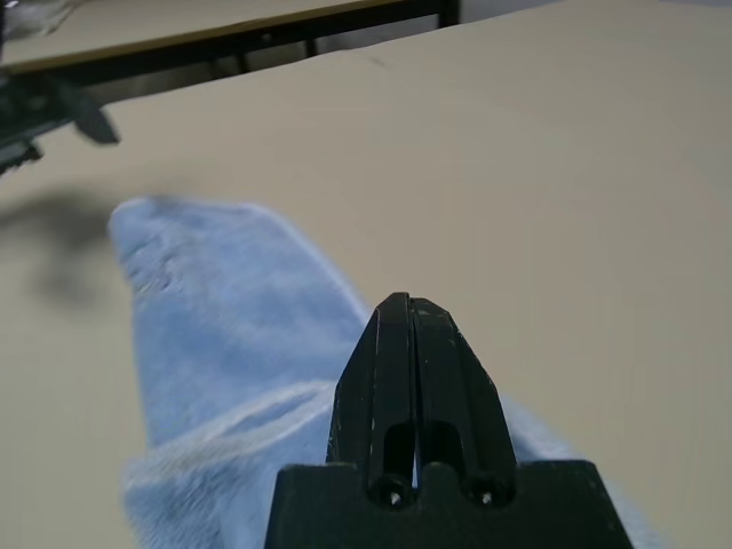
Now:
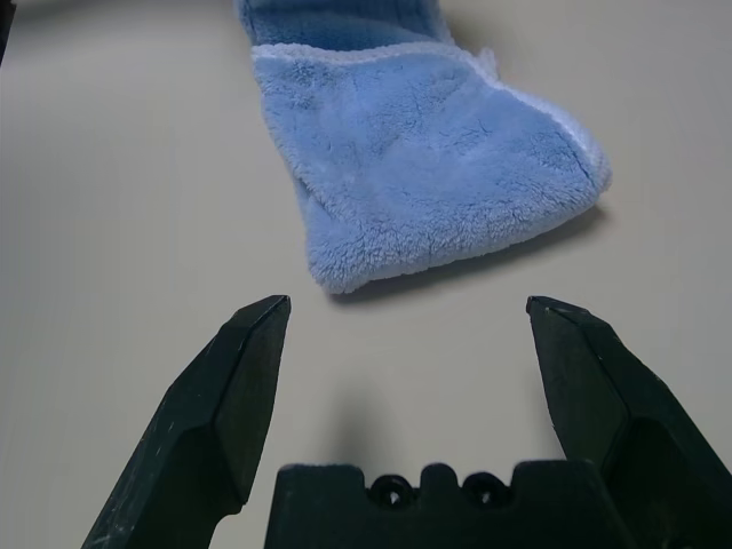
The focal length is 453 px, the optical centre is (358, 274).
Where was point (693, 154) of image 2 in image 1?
[595, 345]
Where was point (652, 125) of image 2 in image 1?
[542, 316]
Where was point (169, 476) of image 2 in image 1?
on the gripper
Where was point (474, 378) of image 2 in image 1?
out of view
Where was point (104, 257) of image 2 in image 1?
out of view
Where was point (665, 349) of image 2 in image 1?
out of view
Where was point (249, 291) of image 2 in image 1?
out of view
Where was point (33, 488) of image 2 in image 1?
out of view
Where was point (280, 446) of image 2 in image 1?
out of view
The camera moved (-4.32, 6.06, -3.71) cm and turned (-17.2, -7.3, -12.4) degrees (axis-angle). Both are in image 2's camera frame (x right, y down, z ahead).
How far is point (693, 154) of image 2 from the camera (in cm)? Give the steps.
In image 1: (595, 345)
Lens distortion: small
Without the rotation = (595, 345) rotated by (17.2, 7.3, 12.4) degrees = (661, 268)
Disparity in y = 268 - 154 = 114 px
Pixels from centre = 268 - 274 = -6 px
Depth = (focal length · move down - pixels from centre · move ahead) / disparity = (453 · 6.06 - (-6) · (-3.71)) / 114 = (2745.18 - 22.26) / 114 = 2722.92 / 114 = 23.9 cm
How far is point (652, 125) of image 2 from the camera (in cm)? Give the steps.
In image 1: (542, 316)
Lens distortion: small
Without the rotation = (542, 316) rotated by (17.2, 7.3, 12.4) degrees = (615, 226)
Disparity in y = 226 - 125 = 101 px
Pixels from centre = 226 - 274 = -48 px
Depth = (focal length · move down - pixels from centre · move ahead) / disparity = (453 · 6.06 - (-48) · (-3.71)) / 101 = (2745.18 - 178.08) / 101 = 2567.1 / 101 = 25.4 cm
